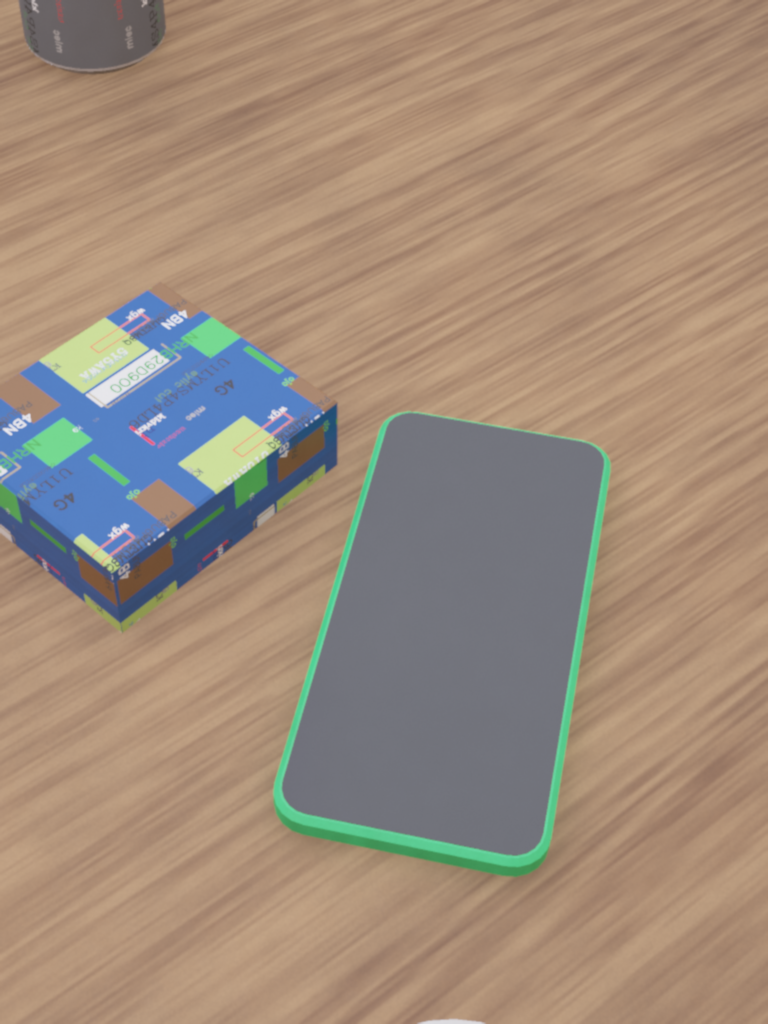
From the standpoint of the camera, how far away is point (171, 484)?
1.368 ft

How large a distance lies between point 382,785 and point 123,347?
5.99 inches

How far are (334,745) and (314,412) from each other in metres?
0.098

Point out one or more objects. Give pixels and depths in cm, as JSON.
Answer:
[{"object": "box", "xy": [153, 451], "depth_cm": 42.4}]

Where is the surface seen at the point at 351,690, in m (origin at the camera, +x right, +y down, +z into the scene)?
(-0.008, 0.045, 0.399)

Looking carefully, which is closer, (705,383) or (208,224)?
(705,383)

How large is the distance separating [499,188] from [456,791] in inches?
9.68

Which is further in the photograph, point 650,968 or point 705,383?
point 705,383

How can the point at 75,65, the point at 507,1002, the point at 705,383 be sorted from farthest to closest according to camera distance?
the point at 75,65 → the point at 705,383 → the point at 507,1002

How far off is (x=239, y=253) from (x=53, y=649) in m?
0.166

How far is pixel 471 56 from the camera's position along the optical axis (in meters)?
0.598

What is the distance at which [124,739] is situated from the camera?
0.398 m

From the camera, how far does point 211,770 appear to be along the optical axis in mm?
392

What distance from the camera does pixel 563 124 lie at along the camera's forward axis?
0.572m

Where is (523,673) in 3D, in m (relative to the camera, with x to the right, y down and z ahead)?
(0.036, 0.042, 0.404)

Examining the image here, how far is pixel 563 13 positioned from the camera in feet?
2.032

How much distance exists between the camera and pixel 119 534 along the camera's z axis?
0.405 m

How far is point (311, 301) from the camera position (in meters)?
0.506
